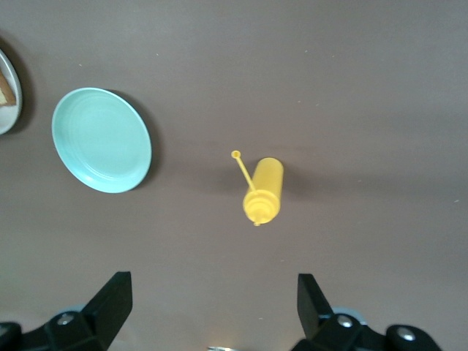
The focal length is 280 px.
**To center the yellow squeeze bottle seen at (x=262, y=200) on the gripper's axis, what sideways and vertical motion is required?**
0.046 meters to the right, 0.007 meters up

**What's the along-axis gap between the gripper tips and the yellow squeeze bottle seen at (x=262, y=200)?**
0.196 meters

